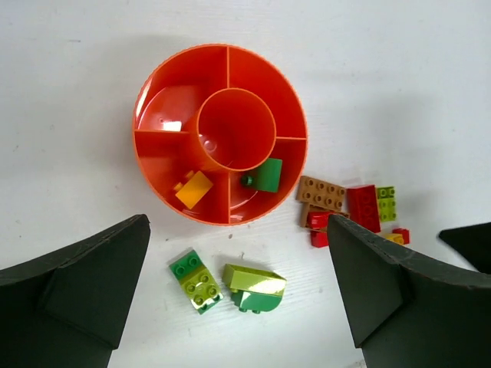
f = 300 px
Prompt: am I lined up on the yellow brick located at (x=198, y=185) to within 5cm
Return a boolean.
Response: False

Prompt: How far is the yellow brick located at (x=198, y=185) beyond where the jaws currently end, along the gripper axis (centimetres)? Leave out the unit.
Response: 9

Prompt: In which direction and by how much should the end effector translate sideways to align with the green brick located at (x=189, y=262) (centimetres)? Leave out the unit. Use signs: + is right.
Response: -5

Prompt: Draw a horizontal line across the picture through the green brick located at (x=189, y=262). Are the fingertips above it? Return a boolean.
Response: True

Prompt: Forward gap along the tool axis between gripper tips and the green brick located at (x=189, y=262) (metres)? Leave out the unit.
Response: 0.06

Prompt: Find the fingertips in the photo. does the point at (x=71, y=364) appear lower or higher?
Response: Lower

